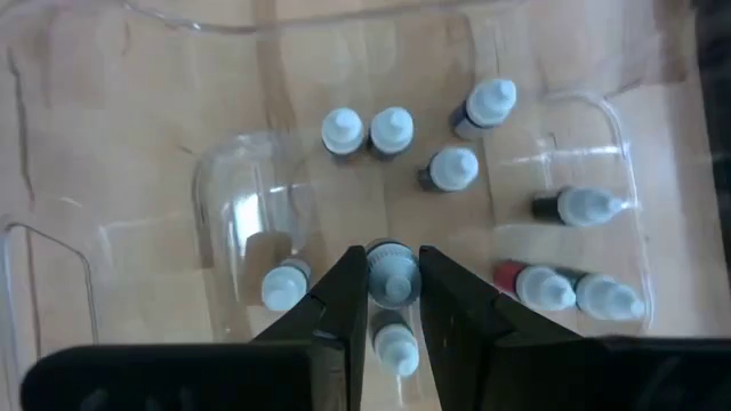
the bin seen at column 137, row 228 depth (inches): 7.2
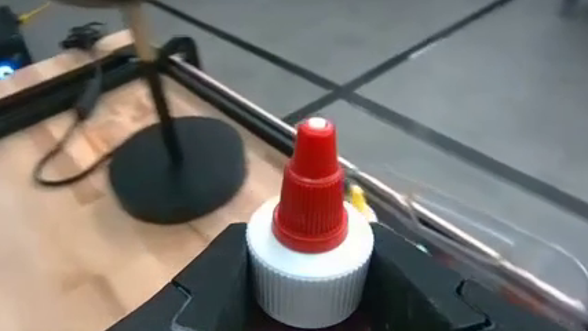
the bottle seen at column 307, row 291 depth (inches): 3.4
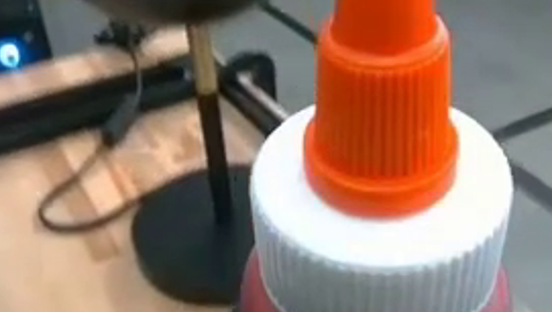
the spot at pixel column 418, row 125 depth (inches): 2.4
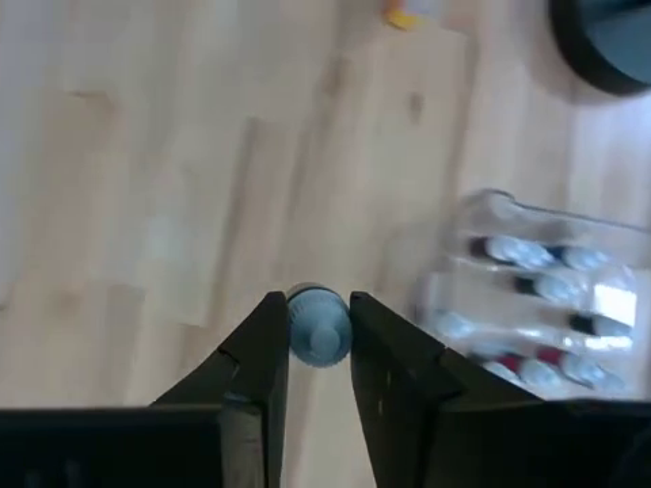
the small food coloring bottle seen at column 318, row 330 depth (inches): 3.8
